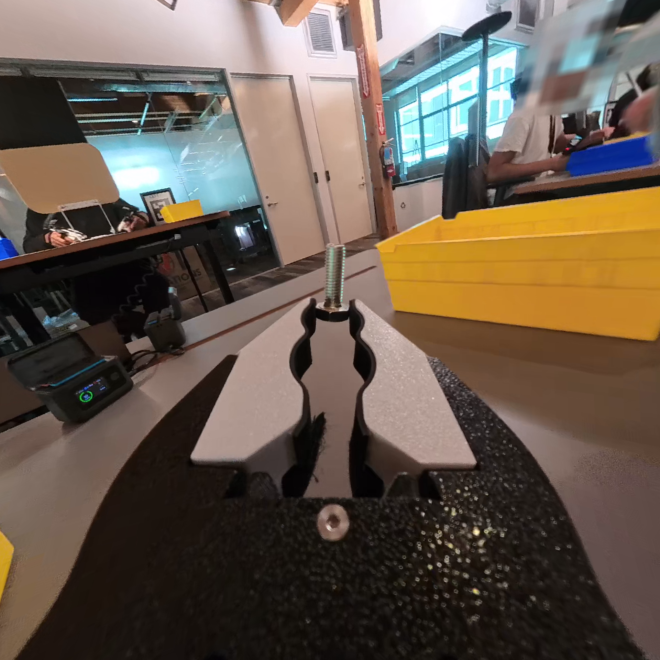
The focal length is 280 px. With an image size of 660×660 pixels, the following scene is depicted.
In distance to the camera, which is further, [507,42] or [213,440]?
[507,42]

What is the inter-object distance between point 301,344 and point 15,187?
1.725 m

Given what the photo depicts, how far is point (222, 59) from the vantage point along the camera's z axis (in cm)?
327.3

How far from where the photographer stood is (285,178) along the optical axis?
4.116 metres

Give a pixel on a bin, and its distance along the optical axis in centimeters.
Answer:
(528,278), 28.3 centimeters

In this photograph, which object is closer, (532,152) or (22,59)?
(532,152)

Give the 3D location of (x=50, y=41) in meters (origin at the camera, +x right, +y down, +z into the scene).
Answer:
(-2.480, -2.556, 2.452)

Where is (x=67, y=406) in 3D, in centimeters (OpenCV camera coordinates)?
(-29.5, 8.6, 31.1)

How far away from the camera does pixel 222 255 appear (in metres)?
3.931

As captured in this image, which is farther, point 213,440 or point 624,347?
point 624,347

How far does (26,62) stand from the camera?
2.418m

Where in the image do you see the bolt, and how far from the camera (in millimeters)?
[334,275], 132 millimeters

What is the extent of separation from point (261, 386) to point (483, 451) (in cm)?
6.1

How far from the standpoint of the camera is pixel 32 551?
192mm

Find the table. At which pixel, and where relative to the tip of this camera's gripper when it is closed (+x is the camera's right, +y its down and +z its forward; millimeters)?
[500,393], offset (143, 68, 81)

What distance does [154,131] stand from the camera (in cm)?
310.0

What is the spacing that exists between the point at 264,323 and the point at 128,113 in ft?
12.845

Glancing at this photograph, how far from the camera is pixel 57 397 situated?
1.003 ft

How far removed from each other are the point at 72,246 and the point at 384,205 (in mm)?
3237

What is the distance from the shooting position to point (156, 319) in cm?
46.0
